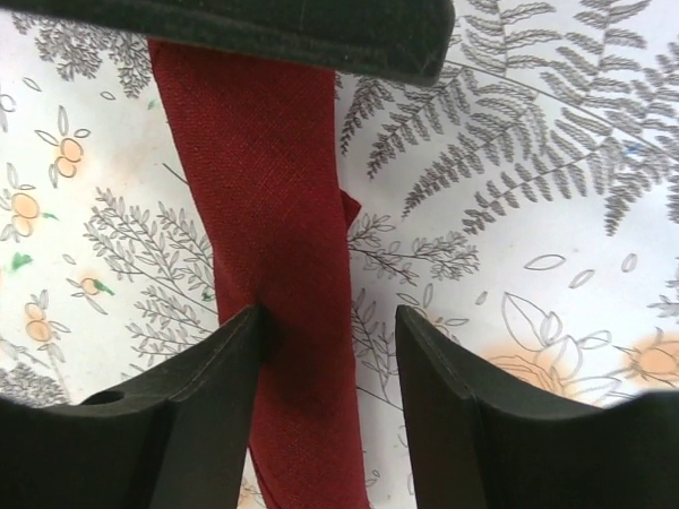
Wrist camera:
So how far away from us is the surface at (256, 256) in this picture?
The camera is 138 mm from the surface at (256, 256).
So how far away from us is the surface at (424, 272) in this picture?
The camera is 162 mm from the surface at (424, 272).
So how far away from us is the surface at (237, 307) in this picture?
The camera is 150 mm from the surface at (237, 307).
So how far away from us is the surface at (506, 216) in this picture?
The camera is 151 mm from the surface at (506, 216).
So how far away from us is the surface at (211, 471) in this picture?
The camera is 84 mm from the surface at (211, 471).
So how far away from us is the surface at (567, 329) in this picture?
The camera is 158 mm from the surface at (567, 329).
